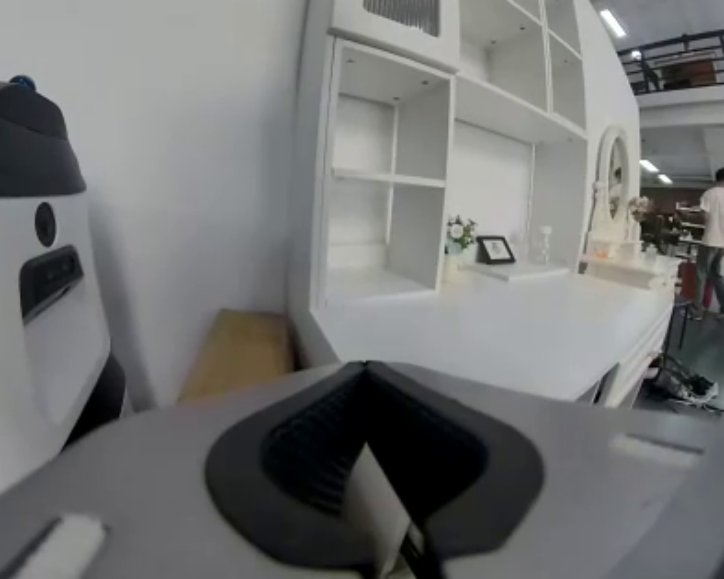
Give the depth of the point at 614,254 relative to the camera. I need it in cm. Digits only.

128.3

Which is further into the scene, the point at 550,210 or the point at 554,116?

point at 550,210

Which is the far one, the point at 576,256 or the point at 379,17?

point at 576,256

what is distance of the point at 401,295 to the camera
I need it in cm. Digits only.

58.5

